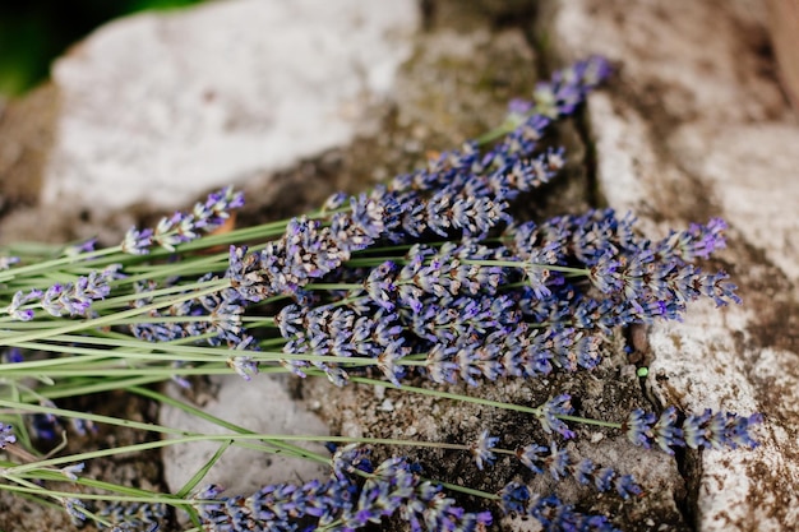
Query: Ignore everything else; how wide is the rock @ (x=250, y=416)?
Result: Approximately 5.6 cm.
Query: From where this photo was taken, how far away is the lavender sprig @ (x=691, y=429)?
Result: 30.7 cm from the camera.
